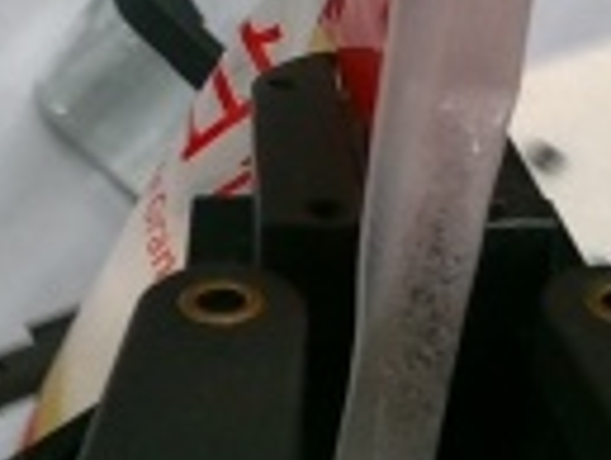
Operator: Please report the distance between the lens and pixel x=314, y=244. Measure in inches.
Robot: 3.3 inches
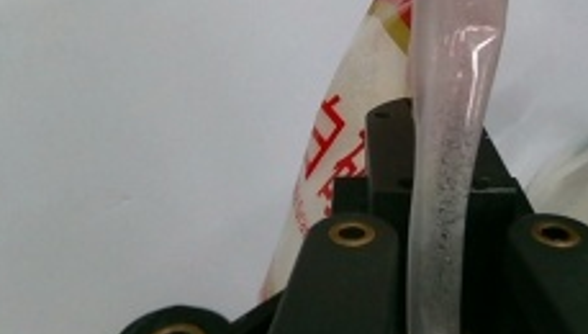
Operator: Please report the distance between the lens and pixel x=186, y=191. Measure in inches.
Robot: 10.6 inches
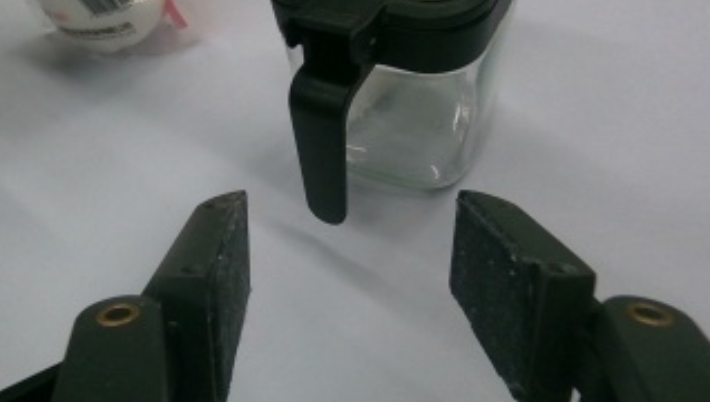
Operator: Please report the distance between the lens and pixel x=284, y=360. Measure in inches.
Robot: 6.6 inches
